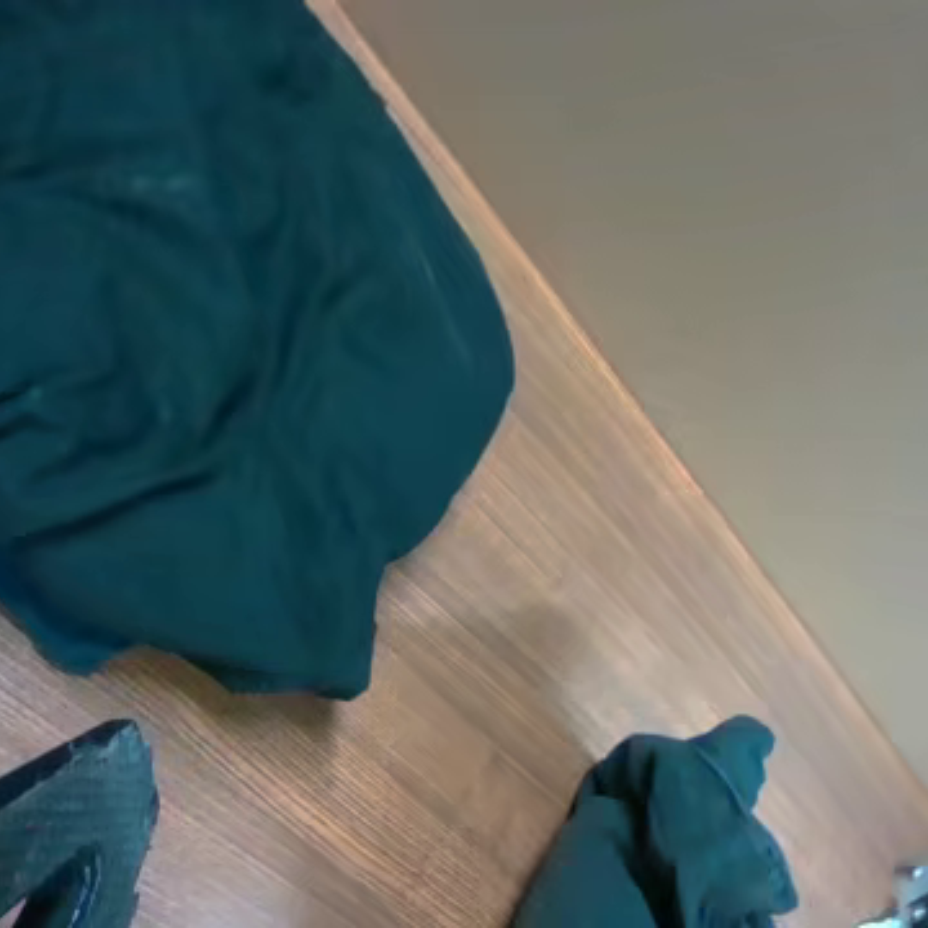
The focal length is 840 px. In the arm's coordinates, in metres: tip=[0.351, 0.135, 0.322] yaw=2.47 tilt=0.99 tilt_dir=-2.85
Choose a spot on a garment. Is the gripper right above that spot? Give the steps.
Garment: at (106, 256)
Where the gripper would land: (5, 726)
Offset right in the image: about -0.014 m, ignoring height (the point only appears right of the landing spot because of the viewpoint)
Offset up in the image: about 0.161 m
Image right, in the arm's axes = (cos(yaw), sin(yaw)) = (cos(2.47), sin(2.47)) = (-0.783, 0.622)
Image up, in the arm's axes = (-sin(yaw), cos(yaw)) = (-0.622, -0.783)
Move = offset right * image right + offset up * image up = -0.014 * (-0.783, 0.622) + 0.161 * (-0.622, -0.783) = (-0.089, -0.135) m
Goal = tip + move = (0.351, 0.135) + (-0.089, -0.135) = (0.262, 0.000) m
Distance to move = sqrt((-0.089)^2 + (-0.135)^2) = 0.162 m
Lined up (within 0.02 m)? 0.162 >= 0.02, so no
